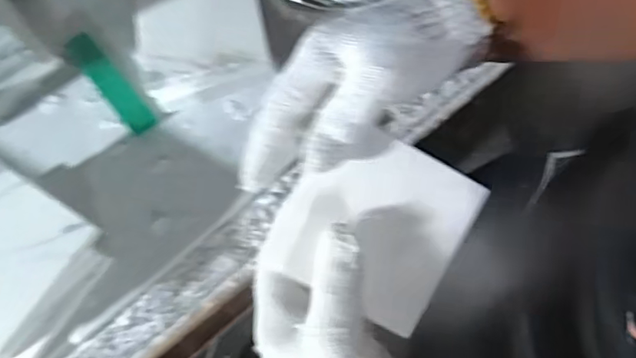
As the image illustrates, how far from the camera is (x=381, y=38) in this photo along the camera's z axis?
30.7 centimetres

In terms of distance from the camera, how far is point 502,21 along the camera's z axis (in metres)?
0.33

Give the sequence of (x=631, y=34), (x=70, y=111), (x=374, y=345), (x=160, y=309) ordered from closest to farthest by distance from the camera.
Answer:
1. (x=374, y=345)
2. (x=631, y=34)
3. (x=160, y=309)
4. (x=70, y=111)

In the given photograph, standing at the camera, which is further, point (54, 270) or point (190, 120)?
point (190, 120)

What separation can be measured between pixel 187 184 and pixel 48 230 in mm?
112

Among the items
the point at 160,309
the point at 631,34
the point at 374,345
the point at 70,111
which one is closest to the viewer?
the point at 374,345

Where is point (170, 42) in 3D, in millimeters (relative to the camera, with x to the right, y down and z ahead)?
(-118, -110, 457)

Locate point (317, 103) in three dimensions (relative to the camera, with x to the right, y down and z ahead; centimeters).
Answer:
(0.0, -4.2, 31.9)

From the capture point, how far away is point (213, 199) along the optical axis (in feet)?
1.50

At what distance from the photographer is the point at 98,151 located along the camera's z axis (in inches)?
18.56

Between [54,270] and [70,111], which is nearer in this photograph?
[54,270]

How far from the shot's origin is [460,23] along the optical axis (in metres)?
0.32

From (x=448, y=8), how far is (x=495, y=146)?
0.32 metres

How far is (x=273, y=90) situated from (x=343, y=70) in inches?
1.61

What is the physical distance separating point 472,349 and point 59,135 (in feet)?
1.26

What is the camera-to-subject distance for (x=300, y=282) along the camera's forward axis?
0.33 m

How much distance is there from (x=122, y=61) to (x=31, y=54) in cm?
7.8

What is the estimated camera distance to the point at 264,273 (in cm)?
33.3

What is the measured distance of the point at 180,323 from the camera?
0.44 m

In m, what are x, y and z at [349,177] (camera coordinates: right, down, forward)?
(0.018, -0.001, 0.330)

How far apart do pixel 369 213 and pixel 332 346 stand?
0.08m

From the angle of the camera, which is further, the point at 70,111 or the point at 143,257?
the point at 70,111

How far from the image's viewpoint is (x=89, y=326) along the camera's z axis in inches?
16.77
